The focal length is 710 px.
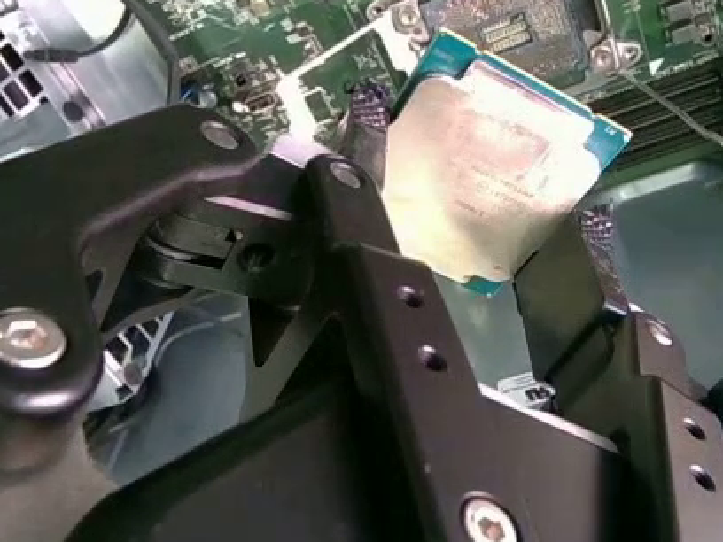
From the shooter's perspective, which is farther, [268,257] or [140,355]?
[140,355]

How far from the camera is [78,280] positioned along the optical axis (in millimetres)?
72

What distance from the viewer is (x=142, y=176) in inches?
3.53

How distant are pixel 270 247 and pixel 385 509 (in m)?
0.051

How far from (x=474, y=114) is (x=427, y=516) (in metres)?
0.089

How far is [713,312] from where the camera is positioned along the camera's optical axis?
0.251 meters

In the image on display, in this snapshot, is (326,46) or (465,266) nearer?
(465,266)

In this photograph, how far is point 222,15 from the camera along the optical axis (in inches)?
11.67

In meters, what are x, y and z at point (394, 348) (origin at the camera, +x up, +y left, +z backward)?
(-0.008, -0.004, -0.077)

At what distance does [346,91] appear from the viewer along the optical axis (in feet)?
1.023

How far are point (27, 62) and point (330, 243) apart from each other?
288mm

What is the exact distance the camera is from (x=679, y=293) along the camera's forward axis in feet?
0.872

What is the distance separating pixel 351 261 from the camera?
0.089 meters

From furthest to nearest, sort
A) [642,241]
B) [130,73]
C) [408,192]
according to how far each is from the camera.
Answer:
[130,73]
[642,241]
[408,192]

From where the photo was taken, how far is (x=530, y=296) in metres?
0.149

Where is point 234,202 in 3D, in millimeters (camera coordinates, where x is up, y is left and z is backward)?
(10, 18, -101)

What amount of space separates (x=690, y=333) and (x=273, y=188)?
19.6 cm

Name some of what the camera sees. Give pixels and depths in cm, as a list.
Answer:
- thin locking lever (683, 114): 30.0 cm
- cpu (495, 160): 13.8 cm
